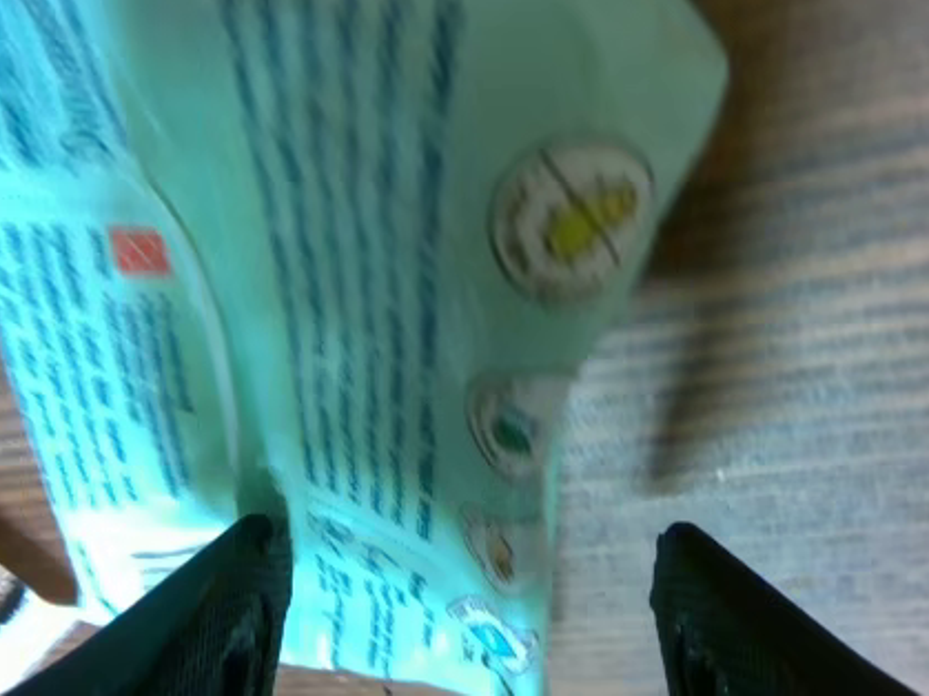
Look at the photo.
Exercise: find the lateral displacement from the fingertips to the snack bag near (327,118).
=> Left 0.6 in
